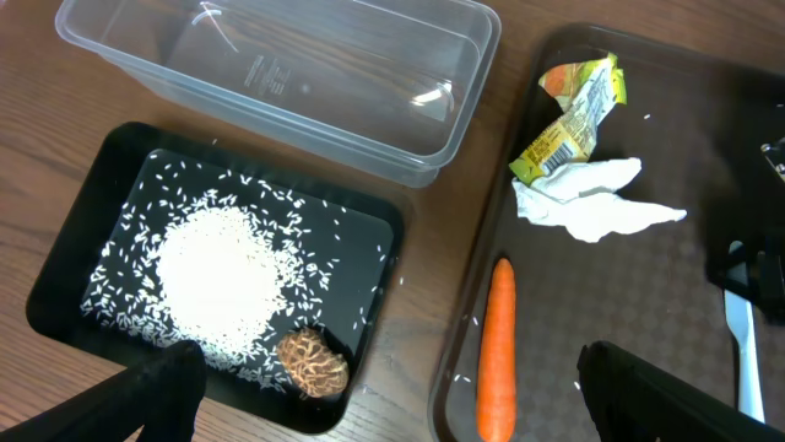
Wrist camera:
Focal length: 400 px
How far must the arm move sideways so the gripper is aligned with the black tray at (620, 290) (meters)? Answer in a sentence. The lateral move that lines the hand up with the black tray at (620, 290) is 0.191 m to the right.
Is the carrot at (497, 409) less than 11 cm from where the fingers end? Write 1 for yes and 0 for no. 0
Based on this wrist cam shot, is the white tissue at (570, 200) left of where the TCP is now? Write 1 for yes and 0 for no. 0
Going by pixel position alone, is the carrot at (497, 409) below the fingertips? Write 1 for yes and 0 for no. 1.
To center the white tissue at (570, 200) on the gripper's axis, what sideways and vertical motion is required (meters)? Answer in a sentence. In the gripper's frame, pointing the fingers straight at the white tissue at (570, 200) calls for a shift of 0.144 m to the right and 0.056 m down.
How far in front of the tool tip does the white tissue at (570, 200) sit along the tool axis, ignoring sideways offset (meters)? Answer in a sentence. In the gripper's forward direction, the gap from the tips to the white tissue at (570, 200) measures 0.230 m.
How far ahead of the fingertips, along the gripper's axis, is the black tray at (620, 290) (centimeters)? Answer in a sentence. The approach-axis offset between the TCP and the black tray at (620, 290) is 20.7 cm.
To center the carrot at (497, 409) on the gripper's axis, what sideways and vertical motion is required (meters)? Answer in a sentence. To center the carrot at (497, 409) on the tool axis, the gripper moves 0.077 m to the right and 0.186 m down.
